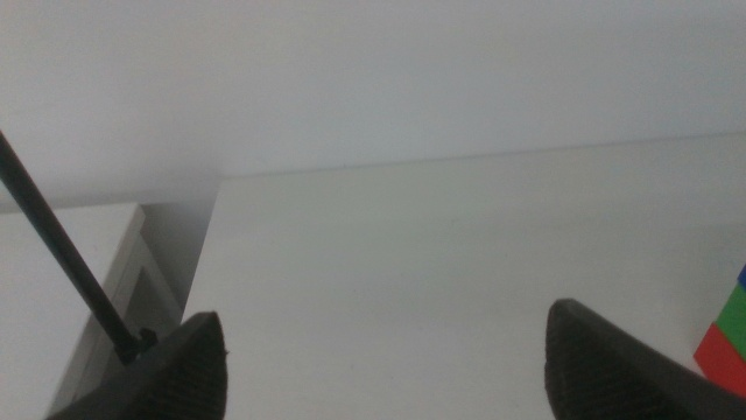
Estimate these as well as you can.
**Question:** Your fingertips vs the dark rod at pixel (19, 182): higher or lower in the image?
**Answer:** Lower.

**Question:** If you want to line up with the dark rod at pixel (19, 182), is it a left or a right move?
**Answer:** Left.

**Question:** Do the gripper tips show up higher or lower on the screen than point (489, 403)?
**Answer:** Higher.

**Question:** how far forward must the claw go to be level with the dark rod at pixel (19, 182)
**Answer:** About 0.29m.

